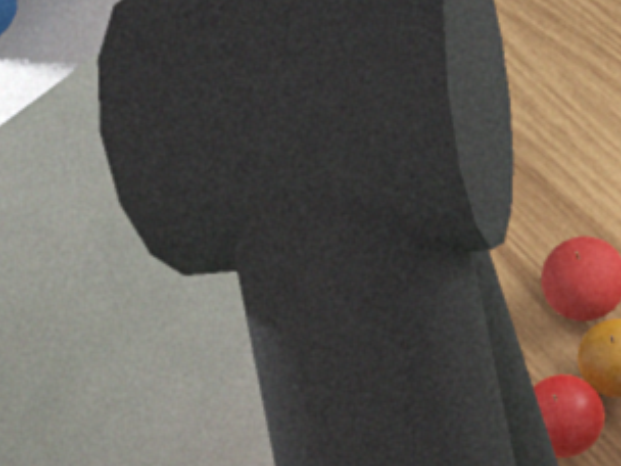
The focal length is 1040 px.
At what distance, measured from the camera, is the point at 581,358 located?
2.906 feet

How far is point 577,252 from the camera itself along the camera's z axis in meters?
0.91

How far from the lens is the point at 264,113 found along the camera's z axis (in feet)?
1.04

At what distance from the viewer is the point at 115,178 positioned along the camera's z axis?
0.34 metres

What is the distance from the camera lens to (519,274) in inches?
39.82
